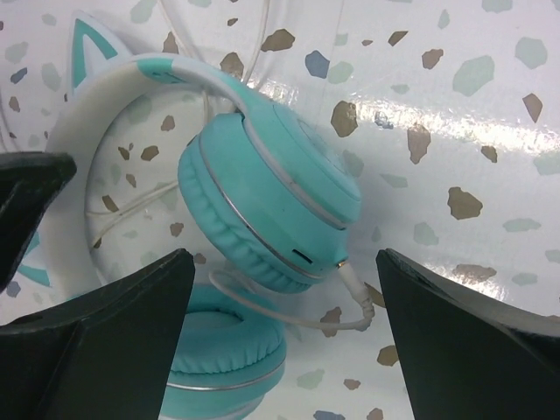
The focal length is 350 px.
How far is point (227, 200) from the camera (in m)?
0.130
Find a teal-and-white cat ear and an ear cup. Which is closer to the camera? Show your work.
Teal-and-white cat ear: pixel (98, 50), depth: about 18.9 cm
Ear cup: pixel (224, 229), depth: about 13.1 cm
Comparison: 13.1 < 18.9
Closer to the camera: ear cup
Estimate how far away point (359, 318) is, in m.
0.206
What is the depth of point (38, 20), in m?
0.222
